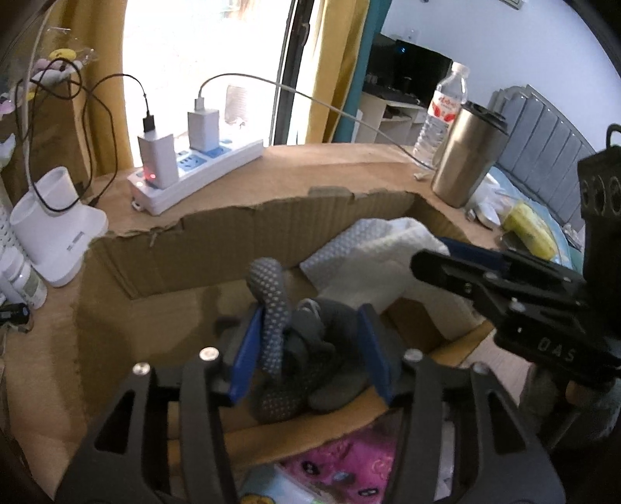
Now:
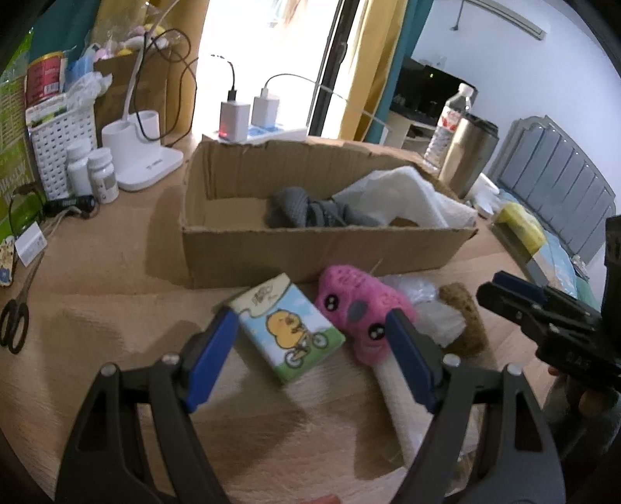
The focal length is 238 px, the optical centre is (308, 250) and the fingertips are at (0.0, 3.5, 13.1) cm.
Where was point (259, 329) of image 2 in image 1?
out of view
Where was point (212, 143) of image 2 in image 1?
[106, 240]
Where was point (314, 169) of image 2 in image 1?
[267, 239]
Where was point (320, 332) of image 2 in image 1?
out of view
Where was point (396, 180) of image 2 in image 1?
[397, 250]
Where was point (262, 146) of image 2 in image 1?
[177, 227]
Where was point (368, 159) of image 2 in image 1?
[349, 205]
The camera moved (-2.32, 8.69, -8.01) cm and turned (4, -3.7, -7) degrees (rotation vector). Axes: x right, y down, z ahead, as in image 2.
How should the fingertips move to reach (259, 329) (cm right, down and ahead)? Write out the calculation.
Same point in image 1: out of view, so can't triangulate
Estimated depth ≈ 13.2 cm
Right of the camera ≈ -2.9 cm
Down from the camera ≈ 4.6 cm
From the fingertips = (right, down, depth) - fingertips = (-2.9, 4.6, 13.2) - (0.0, 3.5, 13.1) = (-2.9, 1.1, 0.1) cm
Would closing now pinch that exact spot? maybe
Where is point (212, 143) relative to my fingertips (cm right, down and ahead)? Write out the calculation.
Same point in image 1: (106, 240)
Lens distortion: too large to triangulate
Estimated depth ≈ 19.4 cm
Right of the camera ≈ -9.1 cm
Down from the camera ≈ -10.0 cm
From the fingertips = (right, down, depth) - fingertips = (-9.1, -10.0, 19.4) - (0.0, 3.5, 13.1) = (-9.1, -13.5, 6.3) cm
Would closing now pinch that exact spot? no
